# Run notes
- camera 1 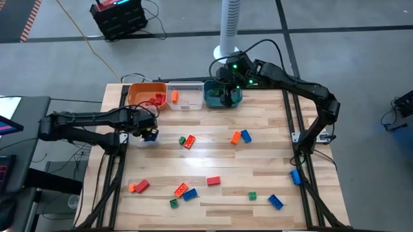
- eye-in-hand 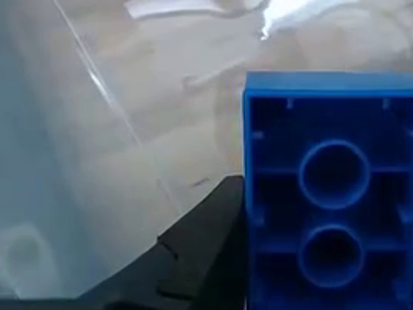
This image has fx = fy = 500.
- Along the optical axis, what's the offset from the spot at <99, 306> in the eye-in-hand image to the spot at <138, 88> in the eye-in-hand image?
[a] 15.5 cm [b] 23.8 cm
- a
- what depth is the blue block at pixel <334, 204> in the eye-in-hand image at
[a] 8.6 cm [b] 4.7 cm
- a
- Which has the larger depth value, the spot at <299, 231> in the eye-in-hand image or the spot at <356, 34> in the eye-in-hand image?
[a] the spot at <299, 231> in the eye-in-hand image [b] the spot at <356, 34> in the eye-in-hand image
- b
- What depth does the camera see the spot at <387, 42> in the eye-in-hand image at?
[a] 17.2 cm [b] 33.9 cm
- a
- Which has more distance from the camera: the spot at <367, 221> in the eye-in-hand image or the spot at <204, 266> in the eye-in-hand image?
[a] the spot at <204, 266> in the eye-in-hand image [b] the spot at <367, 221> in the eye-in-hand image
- b
